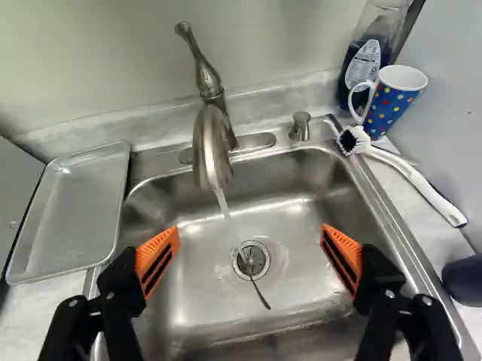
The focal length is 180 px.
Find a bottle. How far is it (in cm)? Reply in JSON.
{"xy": [377, 31], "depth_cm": 33.6}
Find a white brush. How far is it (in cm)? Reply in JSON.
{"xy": [354, 141], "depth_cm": 39.7}
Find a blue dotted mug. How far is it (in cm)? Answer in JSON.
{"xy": [399, 84], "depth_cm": 34.2}
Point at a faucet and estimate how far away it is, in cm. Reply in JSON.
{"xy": [213, 134], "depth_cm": 22.6}
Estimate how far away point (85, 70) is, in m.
0.363
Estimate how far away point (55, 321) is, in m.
0.088
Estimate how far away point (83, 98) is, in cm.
40.8
